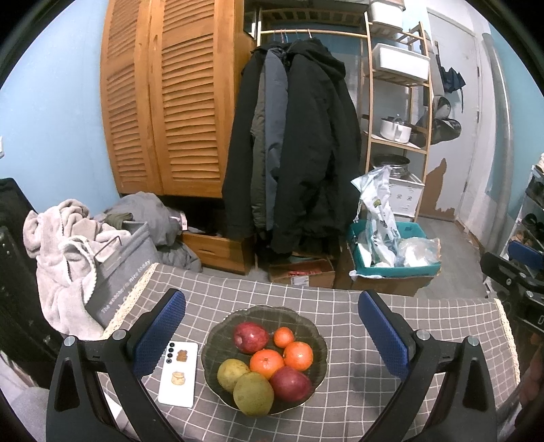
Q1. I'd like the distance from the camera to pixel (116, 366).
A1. about 1.8 inches

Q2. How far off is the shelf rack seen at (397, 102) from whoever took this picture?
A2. about 31.6 inches

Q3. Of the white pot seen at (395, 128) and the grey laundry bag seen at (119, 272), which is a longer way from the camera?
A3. the white pot

